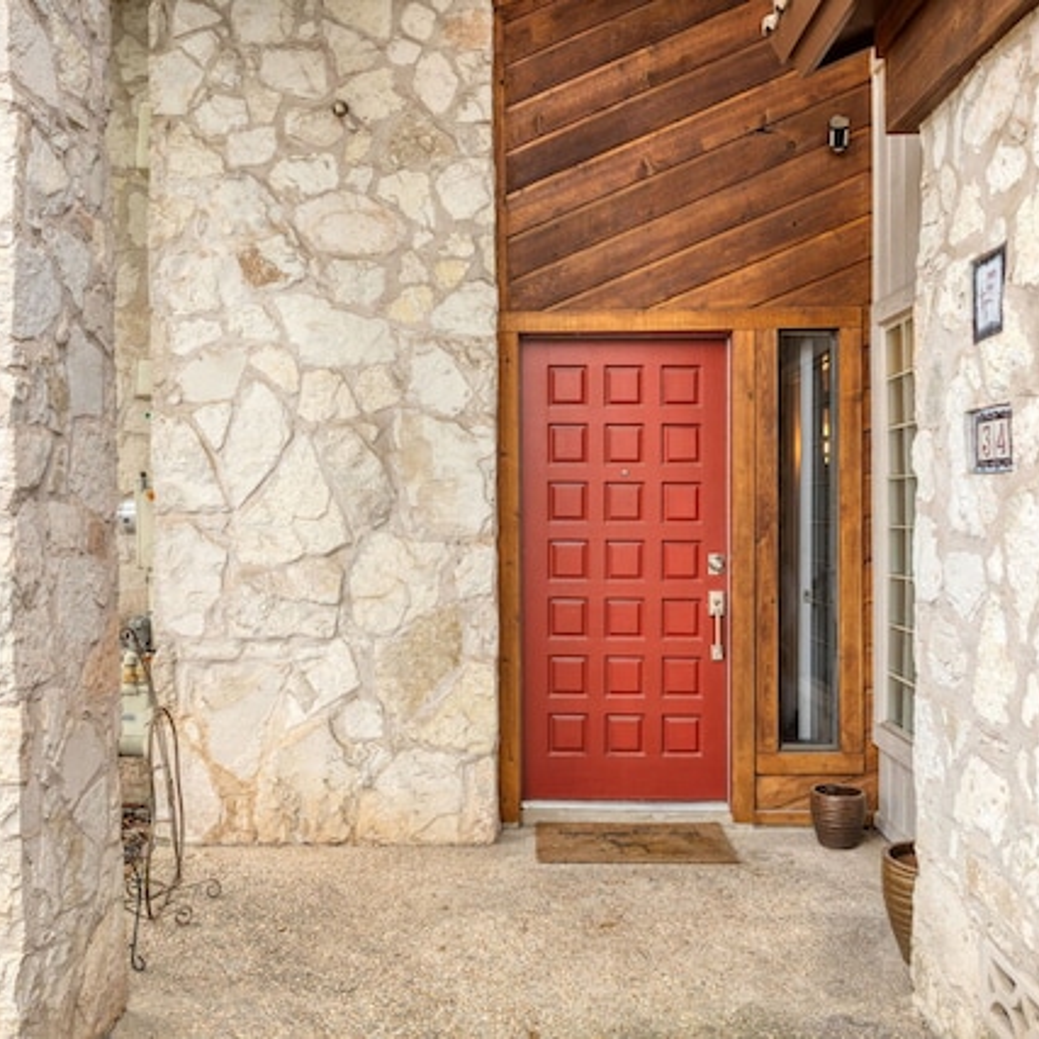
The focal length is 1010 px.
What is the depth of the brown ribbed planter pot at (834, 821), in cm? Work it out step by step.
Opposite edges: (838, 783), (838, 850)
True size: about 26.2 cm
Apparent size = 850 - 783 = 67 px
Distance = focal length * true size / apparent size = 1010 * 26.2 / 67 = 395.0 cm
